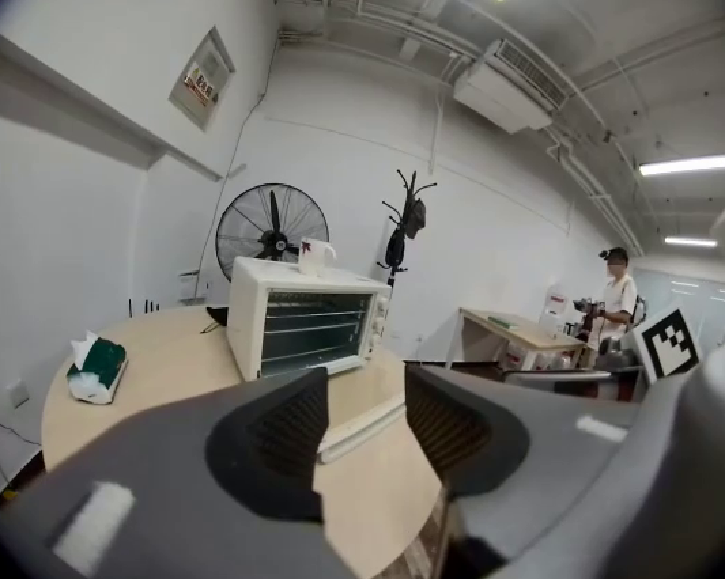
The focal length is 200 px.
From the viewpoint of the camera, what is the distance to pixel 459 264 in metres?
1.93

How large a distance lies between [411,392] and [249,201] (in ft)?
4.27

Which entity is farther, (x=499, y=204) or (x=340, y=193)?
(x=499, y=204)

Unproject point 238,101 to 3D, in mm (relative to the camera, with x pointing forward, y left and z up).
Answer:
(1067, 978, 1426)

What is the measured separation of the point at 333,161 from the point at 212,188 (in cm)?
101.4

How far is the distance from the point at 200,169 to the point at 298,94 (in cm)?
110.7

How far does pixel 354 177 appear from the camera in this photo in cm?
160.1

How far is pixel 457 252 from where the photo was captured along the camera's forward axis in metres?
1.91

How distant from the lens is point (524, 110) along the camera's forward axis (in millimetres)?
1197

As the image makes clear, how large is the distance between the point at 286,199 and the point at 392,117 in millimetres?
1335

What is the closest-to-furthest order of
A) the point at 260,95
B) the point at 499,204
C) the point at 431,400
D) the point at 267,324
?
the point at 431,400, the point at 267,324, the point at 260,95, the point at 499,204

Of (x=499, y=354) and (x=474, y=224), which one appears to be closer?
(x=474, y=224)

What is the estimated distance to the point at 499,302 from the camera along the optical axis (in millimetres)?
2146

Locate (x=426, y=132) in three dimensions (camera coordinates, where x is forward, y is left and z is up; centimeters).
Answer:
(160.9, -61.8, 152.3)

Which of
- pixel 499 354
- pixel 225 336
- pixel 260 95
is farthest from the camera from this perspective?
pixel 499 354

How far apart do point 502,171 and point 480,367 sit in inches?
94.58

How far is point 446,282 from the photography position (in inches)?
76.73

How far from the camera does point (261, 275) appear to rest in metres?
0.39

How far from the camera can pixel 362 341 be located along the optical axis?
635 mm

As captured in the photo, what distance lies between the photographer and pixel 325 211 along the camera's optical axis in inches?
63.72

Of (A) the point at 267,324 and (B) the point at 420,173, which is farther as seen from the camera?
(B) the point at 420,173

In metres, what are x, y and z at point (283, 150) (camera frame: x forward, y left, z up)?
(1.443, 0.678, 1.162)

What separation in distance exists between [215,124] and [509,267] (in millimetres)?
3081
